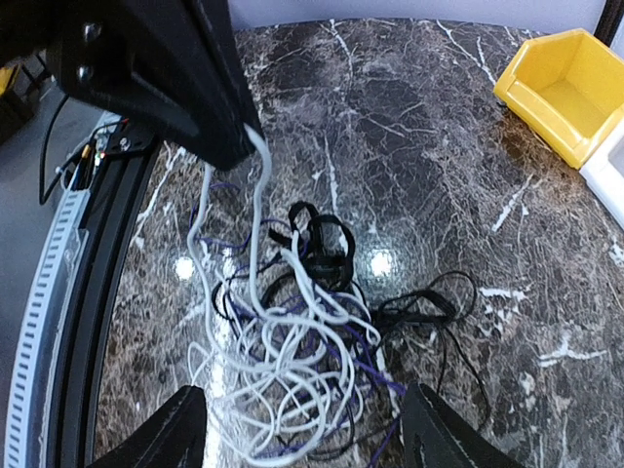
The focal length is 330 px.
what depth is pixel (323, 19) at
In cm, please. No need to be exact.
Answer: 47 cm.
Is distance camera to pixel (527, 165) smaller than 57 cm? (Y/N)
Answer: Y.
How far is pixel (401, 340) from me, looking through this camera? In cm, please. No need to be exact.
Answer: 22 cm.
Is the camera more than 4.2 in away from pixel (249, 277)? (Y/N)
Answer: Y.
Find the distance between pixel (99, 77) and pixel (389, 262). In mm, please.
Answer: 216 mm.
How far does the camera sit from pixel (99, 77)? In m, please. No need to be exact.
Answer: 0.09 m.
